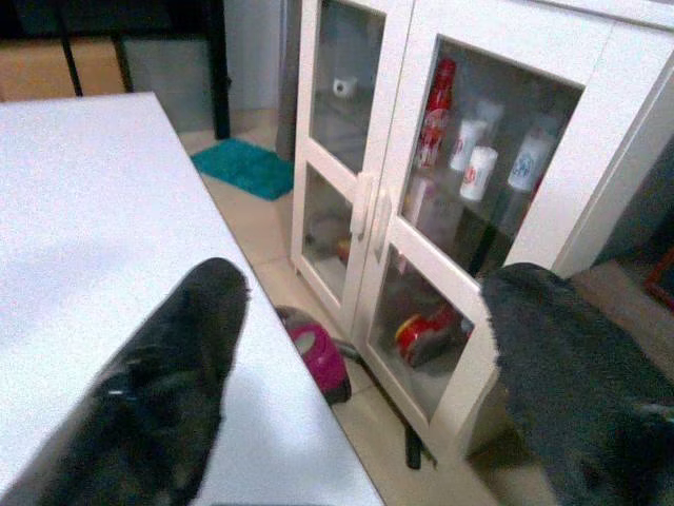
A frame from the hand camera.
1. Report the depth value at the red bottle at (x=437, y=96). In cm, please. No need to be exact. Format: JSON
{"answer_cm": 69}
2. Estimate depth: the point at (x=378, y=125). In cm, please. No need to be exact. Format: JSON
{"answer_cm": 79}
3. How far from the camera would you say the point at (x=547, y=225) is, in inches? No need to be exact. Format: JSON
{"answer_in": 21}
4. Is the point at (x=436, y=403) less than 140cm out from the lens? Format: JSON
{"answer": true}
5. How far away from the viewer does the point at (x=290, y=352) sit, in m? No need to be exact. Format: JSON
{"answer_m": 0.28}
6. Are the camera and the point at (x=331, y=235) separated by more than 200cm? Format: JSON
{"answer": false}
